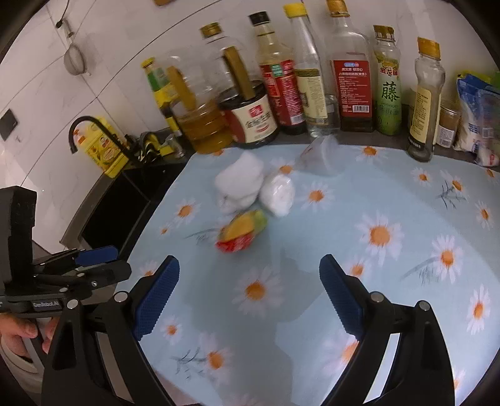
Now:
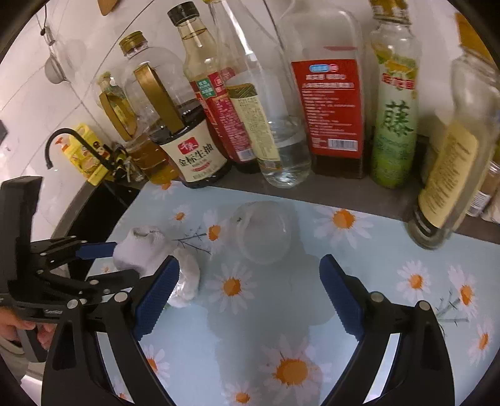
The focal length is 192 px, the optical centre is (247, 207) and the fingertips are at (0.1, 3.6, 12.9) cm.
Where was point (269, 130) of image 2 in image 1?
[323, 97]
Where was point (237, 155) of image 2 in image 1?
[289, 119]
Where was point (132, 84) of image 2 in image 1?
[213, 61]
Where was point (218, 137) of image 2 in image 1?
[275, 107]
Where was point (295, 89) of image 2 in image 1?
[333, 76]
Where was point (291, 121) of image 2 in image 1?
[328, 97]
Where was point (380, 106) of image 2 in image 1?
[380, 85]
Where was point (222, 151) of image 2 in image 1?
[275, 119]
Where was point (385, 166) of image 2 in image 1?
[386, 121]
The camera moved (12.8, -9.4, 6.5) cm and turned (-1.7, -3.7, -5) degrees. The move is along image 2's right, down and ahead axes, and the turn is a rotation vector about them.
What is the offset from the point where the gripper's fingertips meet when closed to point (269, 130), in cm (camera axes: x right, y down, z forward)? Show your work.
In image 1: (323, 97)
Lens distortion: too large to triangulate
Depth ≈ 16.9 cm
Right of the camera ≈ 2.0 cm
Down from the camera ≈ -7.2 cm
Offset = (right, down, depth) − fingertips = (2.0, -7.2, 16.9) − (0.1, 3.6, 12.9) = (1.9, -10.8, 4.0) cm
If I closed now, would that point be between the fingertips? no
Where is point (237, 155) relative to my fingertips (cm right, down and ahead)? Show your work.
In image 1: (289, 119)
Lens distortion: too large to triangulate
Depth ≈ 24.9 cm
Right of the camera ≈ -1.4 cm
Down from the camera ≈ -6.9 cm
Offset = (right, down, depth) − fingertips = (-1.4, -6.9, 24.9) − (0.1, 3.6, 12.9) = (-1.5, -10.5, 12.0) cm
If I closed now, would that point be between the fingertips? no
